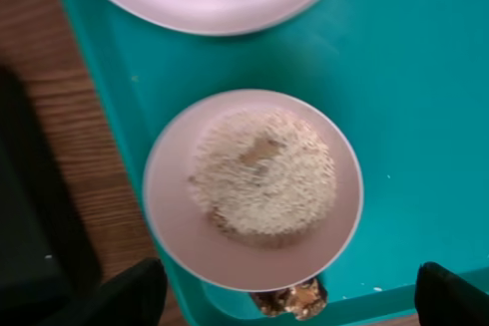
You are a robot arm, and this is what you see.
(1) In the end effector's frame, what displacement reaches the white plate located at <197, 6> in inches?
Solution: 2.2 left / 2.8 up / 5.4 forward
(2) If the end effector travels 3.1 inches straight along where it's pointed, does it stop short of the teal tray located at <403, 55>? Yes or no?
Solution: Yes
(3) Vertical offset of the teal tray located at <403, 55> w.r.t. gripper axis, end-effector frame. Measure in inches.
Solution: 1.6 up
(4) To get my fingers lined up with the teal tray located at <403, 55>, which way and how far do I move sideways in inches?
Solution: 2.8 right
